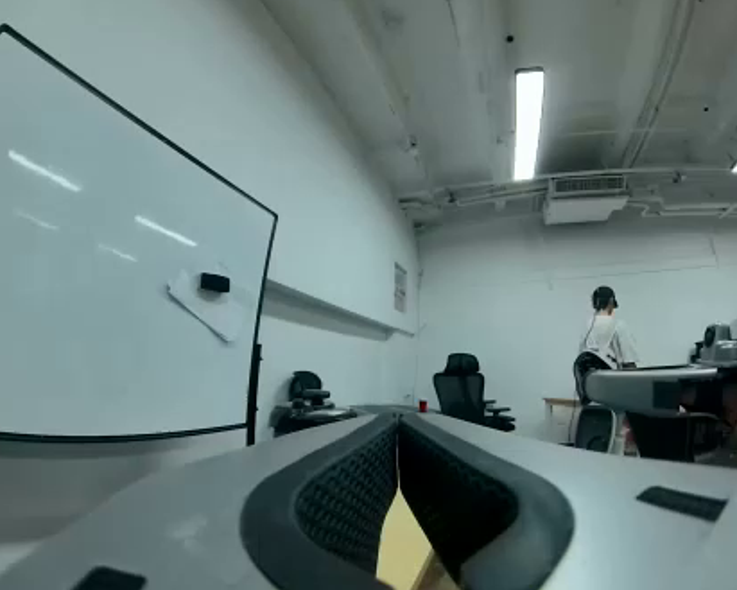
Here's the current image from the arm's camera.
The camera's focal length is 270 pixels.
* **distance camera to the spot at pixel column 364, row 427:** 9.7 centimetres
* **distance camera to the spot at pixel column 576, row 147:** 224.7 centimetres
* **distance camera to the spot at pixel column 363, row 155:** 235.8 centimetres
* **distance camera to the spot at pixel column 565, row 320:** 278.3 centimetres
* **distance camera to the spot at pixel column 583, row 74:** 145.0 centimetres
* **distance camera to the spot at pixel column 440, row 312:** 348.3 centimetres
